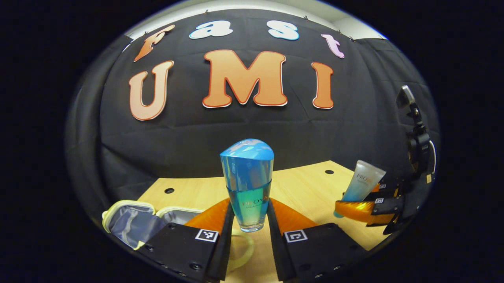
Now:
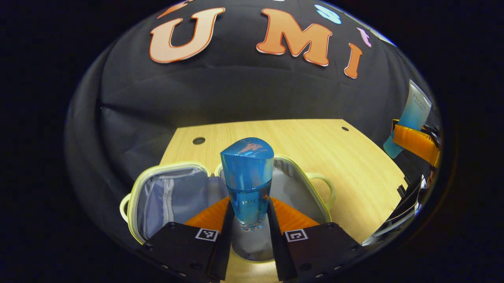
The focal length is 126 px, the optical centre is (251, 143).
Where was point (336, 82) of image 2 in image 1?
[305, 121]
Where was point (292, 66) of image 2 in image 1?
[244, 116]
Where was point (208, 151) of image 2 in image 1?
[173, 199]
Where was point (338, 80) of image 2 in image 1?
[308, 118]
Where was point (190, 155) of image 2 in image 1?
[159, 200]
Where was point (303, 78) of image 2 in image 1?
[261, 126]
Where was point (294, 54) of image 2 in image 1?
[242, 101]
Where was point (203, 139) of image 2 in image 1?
[173, 190]
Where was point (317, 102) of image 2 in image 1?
[287, 149]
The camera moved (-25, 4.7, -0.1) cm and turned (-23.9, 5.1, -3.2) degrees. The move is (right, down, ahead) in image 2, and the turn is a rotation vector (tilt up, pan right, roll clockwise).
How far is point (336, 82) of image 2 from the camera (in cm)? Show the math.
In image 1: (305, 121)
Lens distortion: too large to triangulate
Depth by eye: about 52.5 cm
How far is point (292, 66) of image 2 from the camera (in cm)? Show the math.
In image 1: (244, 116)
Lens distortion: too large to triangulate
Depth by eye: about 45.5 cm
